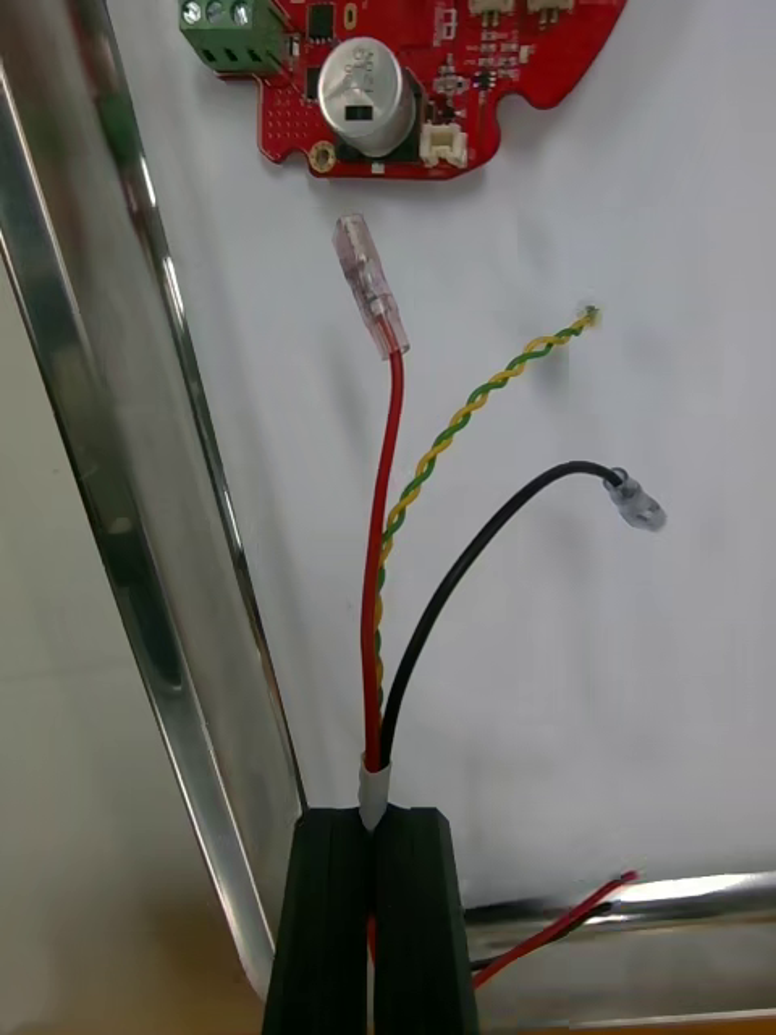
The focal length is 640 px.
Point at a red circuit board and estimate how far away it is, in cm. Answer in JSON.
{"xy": [451, 55], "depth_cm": 12.2}
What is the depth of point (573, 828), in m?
0.18
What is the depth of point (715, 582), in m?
0.16
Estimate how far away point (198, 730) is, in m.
0.15
